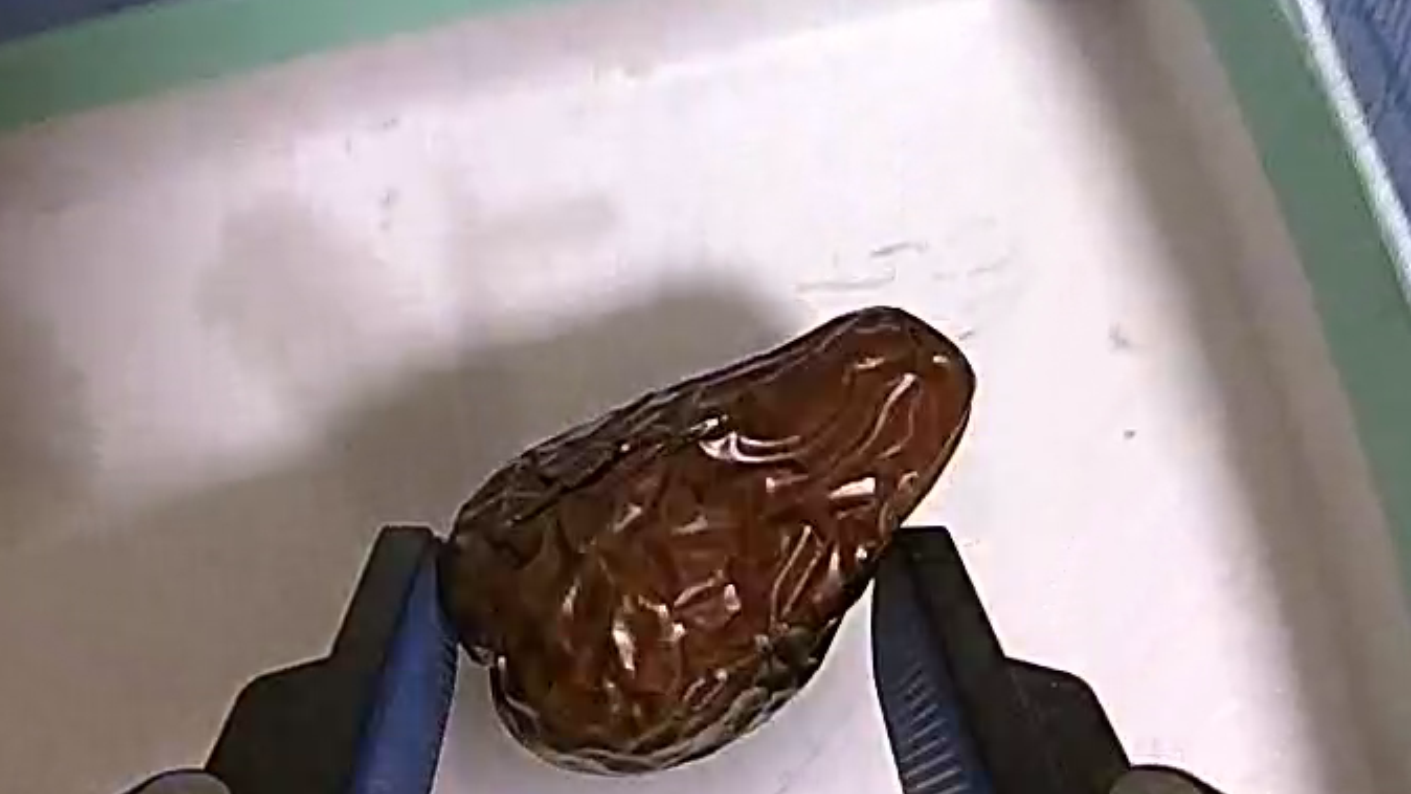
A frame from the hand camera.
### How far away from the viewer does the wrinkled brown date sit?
10.5 centimetres

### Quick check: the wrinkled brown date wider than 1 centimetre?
yep

